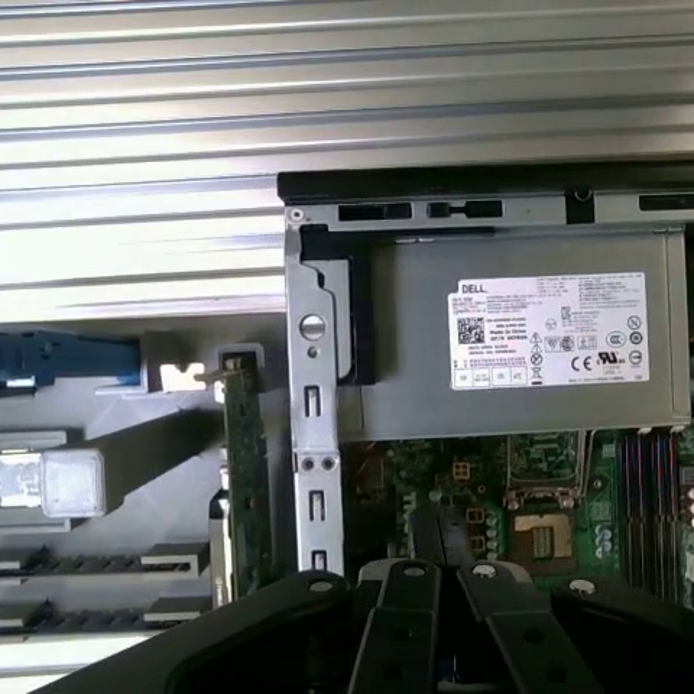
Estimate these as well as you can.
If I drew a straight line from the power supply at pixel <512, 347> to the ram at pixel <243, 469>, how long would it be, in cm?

Approximately 17.3 cm

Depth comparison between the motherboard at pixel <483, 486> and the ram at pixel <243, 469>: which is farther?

The motherboard

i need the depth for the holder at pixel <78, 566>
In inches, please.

Approximately 14.2 in

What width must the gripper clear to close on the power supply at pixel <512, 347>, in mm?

Approximately 77 mm

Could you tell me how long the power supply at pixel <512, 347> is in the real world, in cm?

Approximately 12.2 cm

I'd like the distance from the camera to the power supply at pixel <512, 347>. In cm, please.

Approximately 22.1 cm

